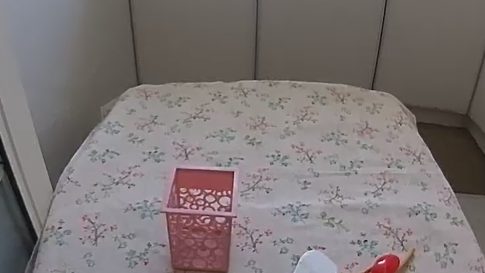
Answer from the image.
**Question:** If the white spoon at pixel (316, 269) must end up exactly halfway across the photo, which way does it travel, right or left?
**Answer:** left

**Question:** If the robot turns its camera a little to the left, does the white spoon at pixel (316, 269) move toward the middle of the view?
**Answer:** no

